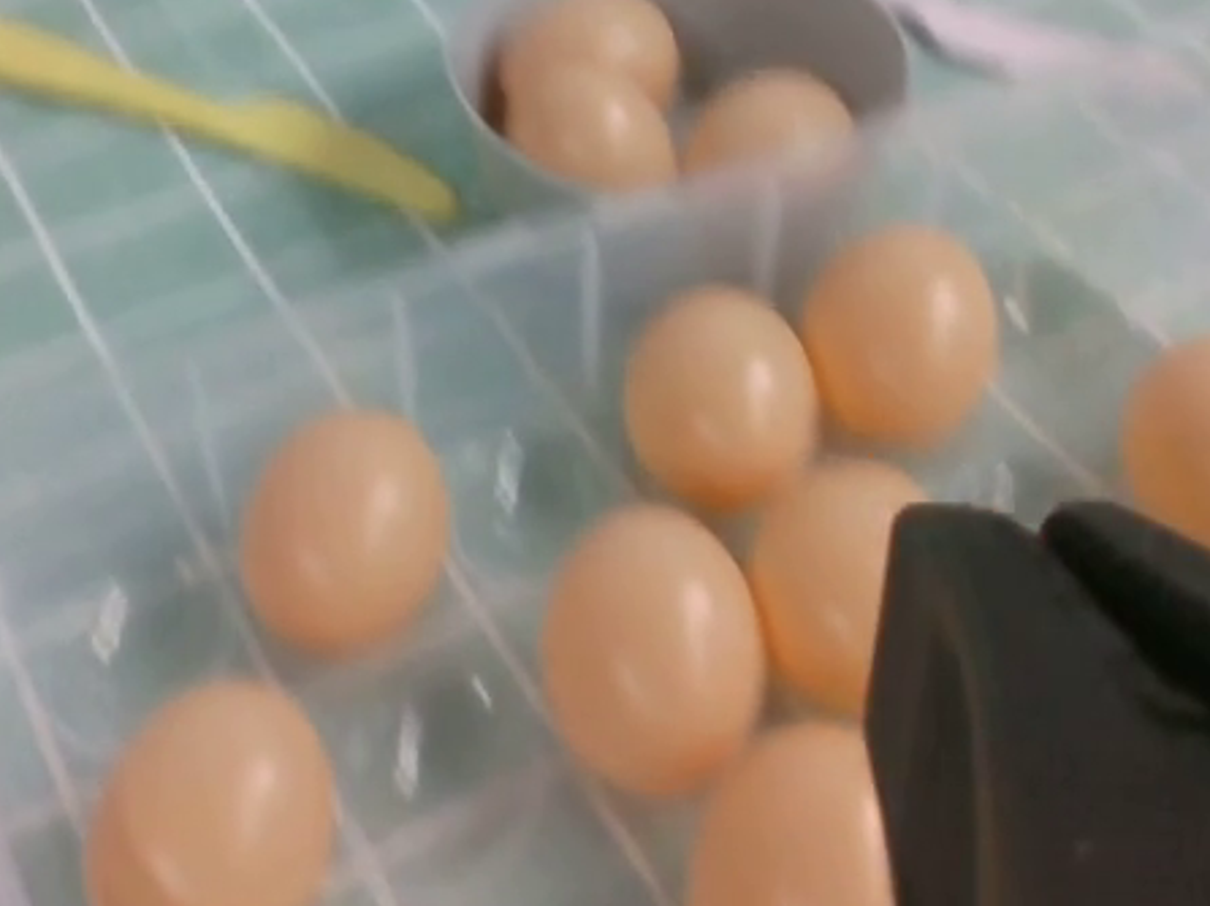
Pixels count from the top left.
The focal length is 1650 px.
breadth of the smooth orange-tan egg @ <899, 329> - 4.2 cm.
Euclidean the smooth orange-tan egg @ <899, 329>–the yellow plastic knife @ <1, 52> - 31.5 cm.
